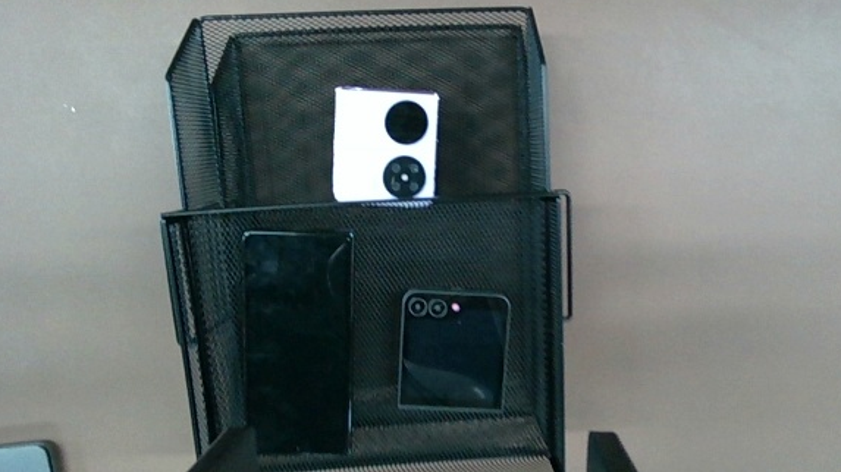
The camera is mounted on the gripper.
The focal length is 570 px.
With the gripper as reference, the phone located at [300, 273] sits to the left.
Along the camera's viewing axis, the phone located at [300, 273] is 14.4 inches out.
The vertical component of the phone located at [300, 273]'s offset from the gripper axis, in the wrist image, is 0.6 inches up.
